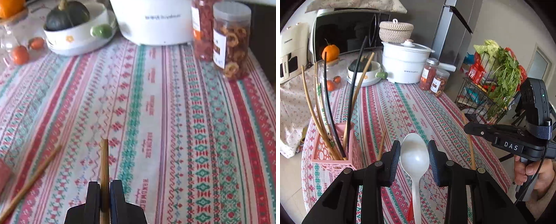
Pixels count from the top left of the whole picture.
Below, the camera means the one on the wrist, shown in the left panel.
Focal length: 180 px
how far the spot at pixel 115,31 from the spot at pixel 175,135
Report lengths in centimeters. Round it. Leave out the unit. 31
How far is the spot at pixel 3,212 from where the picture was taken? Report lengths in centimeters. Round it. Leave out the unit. 23
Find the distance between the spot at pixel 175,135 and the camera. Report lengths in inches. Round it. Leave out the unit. 11
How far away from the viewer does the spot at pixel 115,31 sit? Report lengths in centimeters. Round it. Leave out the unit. 48
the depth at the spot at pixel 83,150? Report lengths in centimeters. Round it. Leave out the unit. 30
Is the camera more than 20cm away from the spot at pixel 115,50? Yes
